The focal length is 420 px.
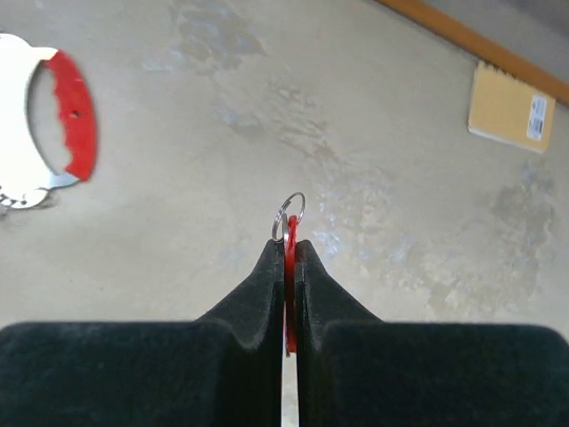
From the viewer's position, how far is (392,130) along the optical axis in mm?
436

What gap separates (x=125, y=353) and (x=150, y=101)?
391 millimetres

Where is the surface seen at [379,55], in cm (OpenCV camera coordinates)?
(10.3, -17.1, 44.1)

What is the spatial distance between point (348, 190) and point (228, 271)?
14.3cm

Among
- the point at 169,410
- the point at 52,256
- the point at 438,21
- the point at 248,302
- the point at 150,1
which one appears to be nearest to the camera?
the point at 169,410

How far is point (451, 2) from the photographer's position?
465mm

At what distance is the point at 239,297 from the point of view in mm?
94

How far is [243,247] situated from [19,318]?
197 millimetres

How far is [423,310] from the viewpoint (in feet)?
1.392

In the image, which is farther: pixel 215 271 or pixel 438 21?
pixel 438 21

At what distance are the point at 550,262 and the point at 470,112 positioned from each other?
19.3cm

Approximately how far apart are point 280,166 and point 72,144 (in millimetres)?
190

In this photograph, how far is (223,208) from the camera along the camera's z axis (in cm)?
39.3

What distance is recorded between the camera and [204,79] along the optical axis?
401mm

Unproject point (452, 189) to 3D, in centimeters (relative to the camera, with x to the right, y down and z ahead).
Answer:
(18.2, -2.6, 44.4)

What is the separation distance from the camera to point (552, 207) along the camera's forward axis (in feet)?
1.537

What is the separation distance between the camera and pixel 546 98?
0.468 m

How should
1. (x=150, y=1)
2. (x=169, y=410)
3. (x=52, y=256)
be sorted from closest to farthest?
(x=169, y=410) → (x=52, y=256) → (x=150, y=1)

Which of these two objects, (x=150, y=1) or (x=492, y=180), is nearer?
(x=150, y=1)

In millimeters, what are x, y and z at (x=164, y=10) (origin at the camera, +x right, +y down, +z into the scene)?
(-117, -198, 399)

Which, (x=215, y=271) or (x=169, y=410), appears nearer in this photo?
(x=169, y=410)

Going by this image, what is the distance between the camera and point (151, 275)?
375 millimetres

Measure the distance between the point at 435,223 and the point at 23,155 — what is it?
400 millimetres
